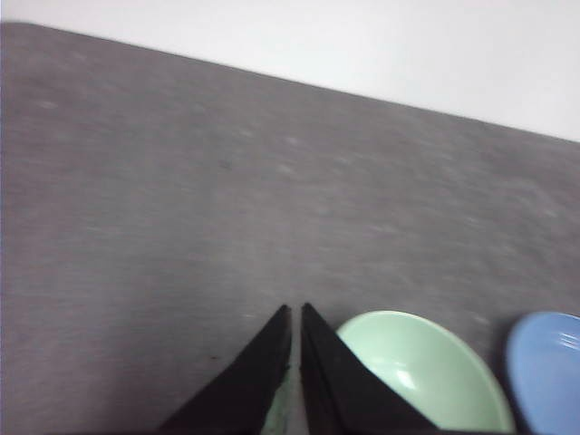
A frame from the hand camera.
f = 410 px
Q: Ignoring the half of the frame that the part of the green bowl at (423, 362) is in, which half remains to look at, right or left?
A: left
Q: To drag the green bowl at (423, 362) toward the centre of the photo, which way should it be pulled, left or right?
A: left
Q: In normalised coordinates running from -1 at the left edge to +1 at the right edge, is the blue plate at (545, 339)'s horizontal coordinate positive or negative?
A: positive
